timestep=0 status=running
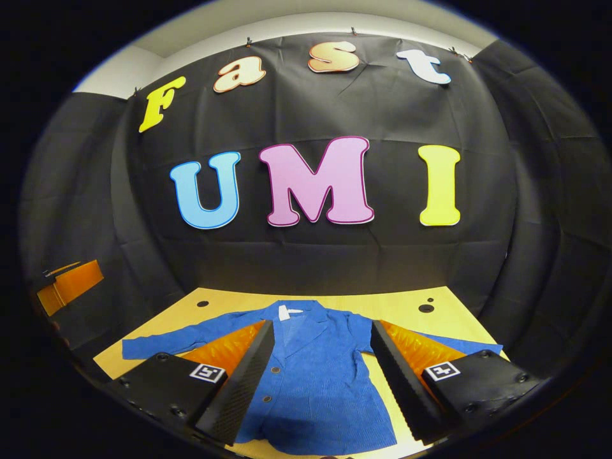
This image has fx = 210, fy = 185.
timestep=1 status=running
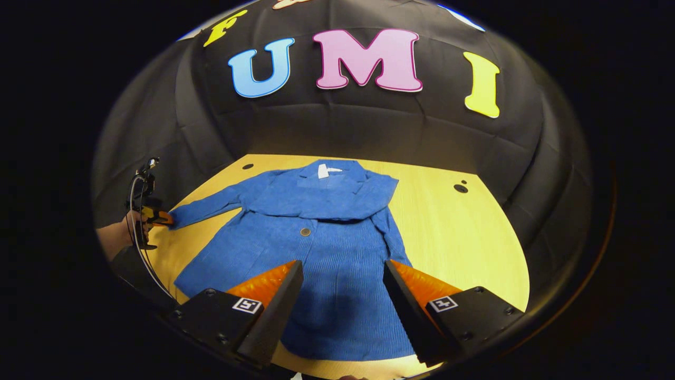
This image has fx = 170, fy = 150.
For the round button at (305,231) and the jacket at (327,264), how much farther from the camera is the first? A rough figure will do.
74 millimeters.
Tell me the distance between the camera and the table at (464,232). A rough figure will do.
315 millimeters.
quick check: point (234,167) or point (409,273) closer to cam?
Point (409,273).
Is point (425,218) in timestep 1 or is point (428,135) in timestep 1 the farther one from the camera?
Point (428,135) in timestep 1.
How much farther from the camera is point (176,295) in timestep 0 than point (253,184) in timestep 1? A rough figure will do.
279 millimeters.
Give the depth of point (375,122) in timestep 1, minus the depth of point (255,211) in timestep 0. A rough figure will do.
-163 millimeters.
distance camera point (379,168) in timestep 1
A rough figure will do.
621 millimeters.
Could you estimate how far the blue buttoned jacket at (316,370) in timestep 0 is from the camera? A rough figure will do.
322 millimeters.
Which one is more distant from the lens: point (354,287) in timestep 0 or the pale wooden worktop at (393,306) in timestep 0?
Point (354,287) in timestep 0.
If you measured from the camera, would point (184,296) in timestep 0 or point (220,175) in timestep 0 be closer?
Point (220,175) in timestep 0.
